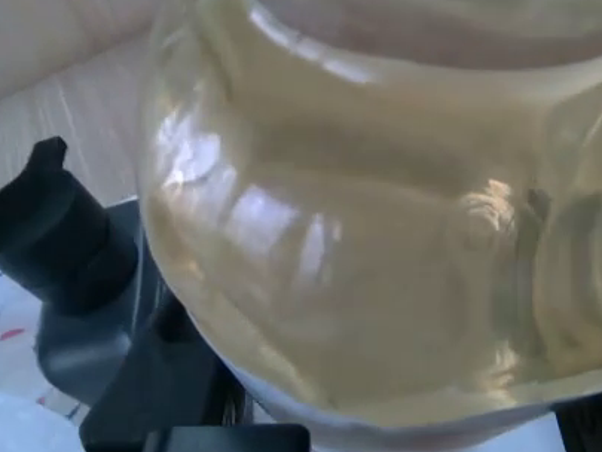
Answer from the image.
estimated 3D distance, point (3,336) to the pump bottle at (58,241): 0.108 metres.
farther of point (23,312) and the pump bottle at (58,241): Point (23,312).
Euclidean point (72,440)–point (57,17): 0.423 metres.
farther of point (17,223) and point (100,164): Point (100,164).
